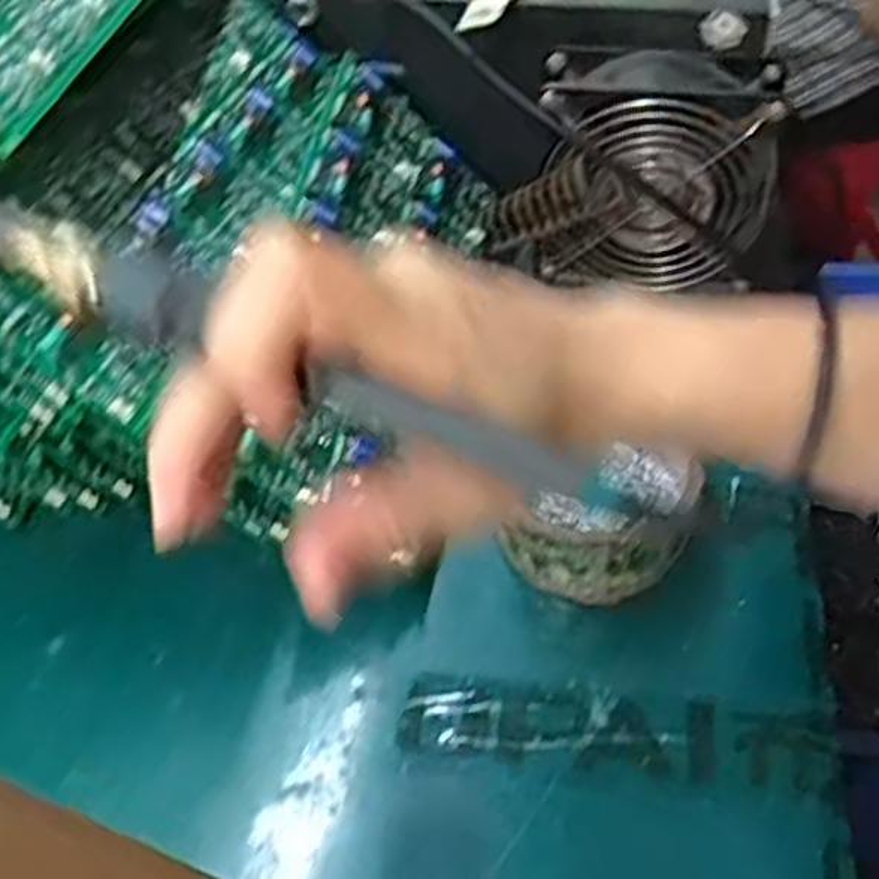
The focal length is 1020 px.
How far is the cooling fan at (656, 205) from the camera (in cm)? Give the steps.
Edges: (504, 198), (774, 196)
True span ≈ 13.6 cm
Span in pixels = √((774 − 504)² + (198 − 196)²) = 270 px
Depth = focal length × true span / span in pixels = 1020 × 13.6 / 270 = 51.4 cm
